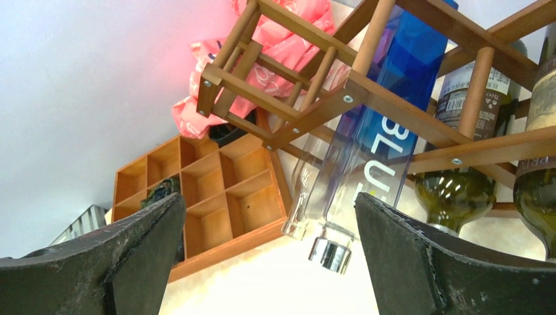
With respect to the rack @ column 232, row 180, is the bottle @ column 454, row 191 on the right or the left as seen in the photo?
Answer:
right
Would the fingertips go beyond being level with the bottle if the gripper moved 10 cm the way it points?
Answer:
yes
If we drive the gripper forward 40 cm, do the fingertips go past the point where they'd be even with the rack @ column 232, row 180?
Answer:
yes
